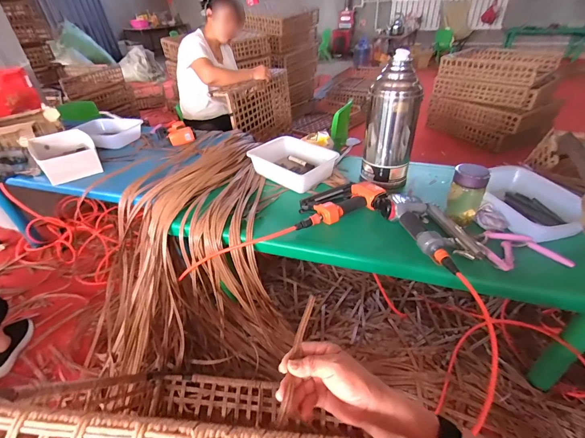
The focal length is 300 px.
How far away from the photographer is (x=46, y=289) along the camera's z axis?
1.29 m

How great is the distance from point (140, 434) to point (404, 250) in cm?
67.7

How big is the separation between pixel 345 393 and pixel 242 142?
3.644 ft

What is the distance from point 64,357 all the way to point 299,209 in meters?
0.96

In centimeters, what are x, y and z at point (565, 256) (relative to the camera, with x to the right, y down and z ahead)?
(64.9, 8.9, 72.2)

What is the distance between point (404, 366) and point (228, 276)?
64.0 centimetres

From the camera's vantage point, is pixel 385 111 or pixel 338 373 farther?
pixel 385 111

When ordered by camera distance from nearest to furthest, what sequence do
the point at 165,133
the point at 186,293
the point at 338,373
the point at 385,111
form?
the point at 338,373 → the point at 385,111 → the point at 186,293 → the point at 165,133

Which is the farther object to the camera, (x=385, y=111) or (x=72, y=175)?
(x=72, y=175)

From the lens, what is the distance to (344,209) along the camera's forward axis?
852mm

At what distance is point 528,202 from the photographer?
95.6 centimetres

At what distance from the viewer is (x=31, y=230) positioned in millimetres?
1518

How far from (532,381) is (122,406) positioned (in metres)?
1.17

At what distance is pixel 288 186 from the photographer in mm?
1004

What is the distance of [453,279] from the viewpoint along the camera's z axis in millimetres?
652

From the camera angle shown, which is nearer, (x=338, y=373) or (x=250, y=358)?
(x=338, y=373)

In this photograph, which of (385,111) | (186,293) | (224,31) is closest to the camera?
(385,111)

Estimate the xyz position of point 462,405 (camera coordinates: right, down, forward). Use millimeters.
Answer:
(506, 555, 903)

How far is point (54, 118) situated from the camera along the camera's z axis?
53.32 inches

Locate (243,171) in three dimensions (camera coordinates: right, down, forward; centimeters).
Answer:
(-17.4, -16.9, 107.9)

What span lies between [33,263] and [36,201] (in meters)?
0.42

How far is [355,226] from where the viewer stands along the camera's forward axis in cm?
85.6

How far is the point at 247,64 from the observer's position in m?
2.59
